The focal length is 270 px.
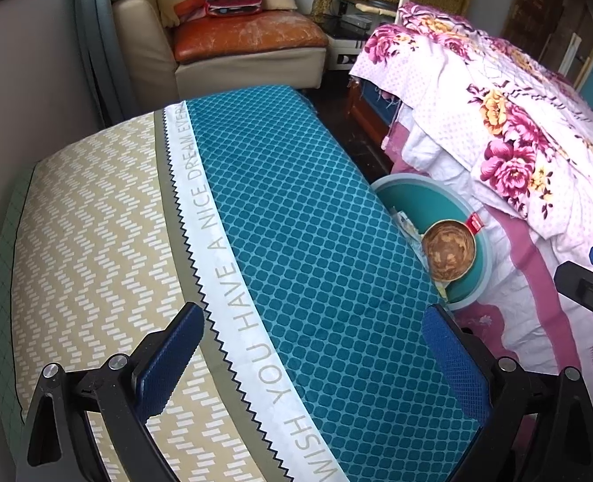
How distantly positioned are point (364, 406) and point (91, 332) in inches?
10.95

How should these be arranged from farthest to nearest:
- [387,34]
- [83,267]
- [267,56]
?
[267,56] → [387,34] → [83,267]

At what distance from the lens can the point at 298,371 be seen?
0.713 feet

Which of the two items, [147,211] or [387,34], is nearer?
[147,211]

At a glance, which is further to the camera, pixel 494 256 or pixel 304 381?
pixel 494 256

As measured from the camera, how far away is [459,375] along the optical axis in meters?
0.074

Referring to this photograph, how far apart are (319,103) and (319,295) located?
4.243ft

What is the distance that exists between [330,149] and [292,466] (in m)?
0.370

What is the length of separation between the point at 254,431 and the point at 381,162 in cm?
107.6

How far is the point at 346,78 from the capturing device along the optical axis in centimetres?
137.3

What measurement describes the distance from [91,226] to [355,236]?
32.6 cm

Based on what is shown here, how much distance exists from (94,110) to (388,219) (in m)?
1.173

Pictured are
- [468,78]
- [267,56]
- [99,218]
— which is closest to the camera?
[99,218]

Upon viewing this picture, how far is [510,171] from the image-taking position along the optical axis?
36.3 centimetres

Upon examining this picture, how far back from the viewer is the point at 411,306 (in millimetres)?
251

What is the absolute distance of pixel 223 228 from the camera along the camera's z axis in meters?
0.287

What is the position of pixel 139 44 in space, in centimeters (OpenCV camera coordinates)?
(-58.0, -69.4, 66.3)

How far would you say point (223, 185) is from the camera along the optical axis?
0.318 m

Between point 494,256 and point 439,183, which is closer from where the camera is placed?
point 439,183

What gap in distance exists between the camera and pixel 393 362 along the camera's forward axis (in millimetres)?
224

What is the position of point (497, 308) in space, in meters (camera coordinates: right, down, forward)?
(0.455, 0.159, 0.483)

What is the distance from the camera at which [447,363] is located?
85 millimetres

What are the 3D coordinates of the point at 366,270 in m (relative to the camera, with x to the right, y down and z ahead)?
(0.072, 0.030, 0.271)
